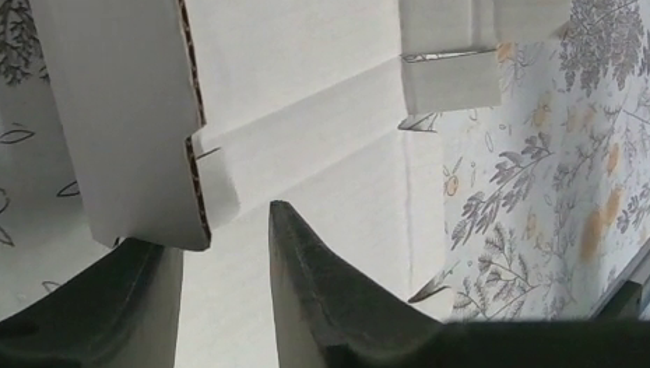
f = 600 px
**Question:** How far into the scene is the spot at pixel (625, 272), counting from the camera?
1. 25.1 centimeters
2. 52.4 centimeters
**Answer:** 2.

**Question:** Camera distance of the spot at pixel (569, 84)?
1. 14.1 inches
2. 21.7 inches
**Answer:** 1.

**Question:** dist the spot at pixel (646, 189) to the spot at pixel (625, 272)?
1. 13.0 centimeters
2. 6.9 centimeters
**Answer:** 2.

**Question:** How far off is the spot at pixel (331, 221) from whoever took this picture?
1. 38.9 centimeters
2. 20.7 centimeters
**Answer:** 2.

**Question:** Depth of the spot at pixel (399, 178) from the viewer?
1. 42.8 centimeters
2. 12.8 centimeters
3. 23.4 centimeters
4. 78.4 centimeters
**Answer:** 3.

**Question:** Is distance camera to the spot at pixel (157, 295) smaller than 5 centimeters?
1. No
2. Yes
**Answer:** 1.

